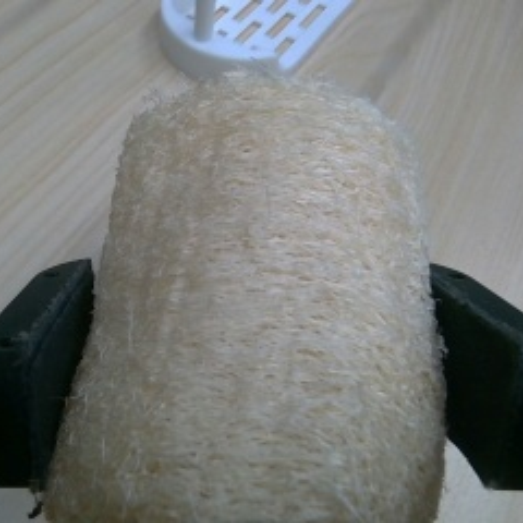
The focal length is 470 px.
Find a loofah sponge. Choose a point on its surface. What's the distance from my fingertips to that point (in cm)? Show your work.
Where the fingertips would meet: pixel (245, 293), depth: about 11.4 cm
Loofah sponge: pixel (256, 317), depth: about 6.3 cm
Ahead = object depth - fingertip depth = 6.3 - 11.4 = -5.1 cm
Right of the fingertips: about -0.3 cm
Down from the fingertips: about 0.0 cm
Distance = sqrt(ahead^2 + right^2 + down^2) = sqrt((-5.1)^2 + (-0.3)^2 + 0.0^2) = 5.1 cm
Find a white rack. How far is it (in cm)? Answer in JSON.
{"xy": [256, 27], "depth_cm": 22.0}
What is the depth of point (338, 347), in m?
0.063
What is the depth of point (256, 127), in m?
0.078
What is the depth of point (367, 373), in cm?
6.3
